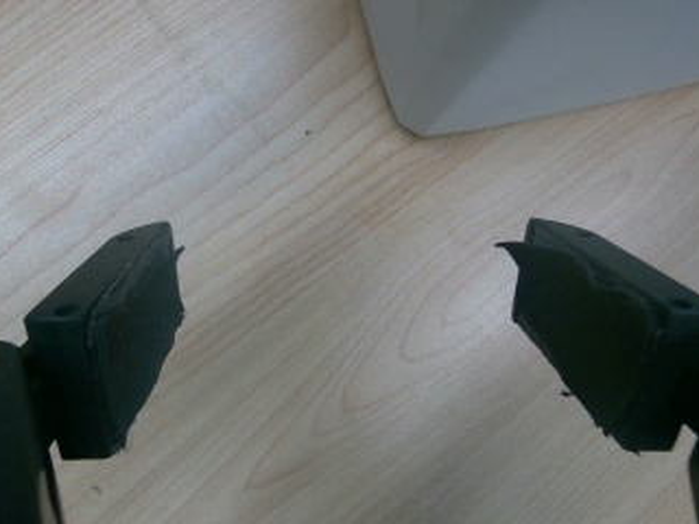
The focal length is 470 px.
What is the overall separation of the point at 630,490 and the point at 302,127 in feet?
0.660

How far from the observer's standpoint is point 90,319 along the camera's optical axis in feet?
0.225

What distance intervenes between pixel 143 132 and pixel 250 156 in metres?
0.044

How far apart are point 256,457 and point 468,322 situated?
100 millimetres

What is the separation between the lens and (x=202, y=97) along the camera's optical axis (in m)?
0.189

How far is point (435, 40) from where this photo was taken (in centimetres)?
14.1

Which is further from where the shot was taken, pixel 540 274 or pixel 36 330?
pixel 540 274

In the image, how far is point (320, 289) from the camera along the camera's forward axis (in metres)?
0.190

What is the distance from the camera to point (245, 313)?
0.603 ft

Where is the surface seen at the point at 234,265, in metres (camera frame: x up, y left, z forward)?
(-0.001, 0.046, 0.185)

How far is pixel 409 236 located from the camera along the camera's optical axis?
0.197 metres

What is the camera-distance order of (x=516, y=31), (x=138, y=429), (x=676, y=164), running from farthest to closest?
(x=676, y=164) > (x=138, y=429) > (x=516, y=31)

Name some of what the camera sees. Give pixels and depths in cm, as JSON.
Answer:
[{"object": "box", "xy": [553, 55], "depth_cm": 14.5}]

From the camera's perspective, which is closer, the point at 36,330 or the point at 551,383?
the point at 36,330

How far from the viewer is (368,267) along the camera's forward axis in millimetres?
194

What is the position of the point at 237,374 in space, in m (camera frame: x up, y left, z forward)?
(-0.044, 0.044, 0.181)

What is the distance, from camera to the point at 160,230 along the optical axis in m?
0.098

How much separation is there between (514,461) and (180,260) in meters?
0.156
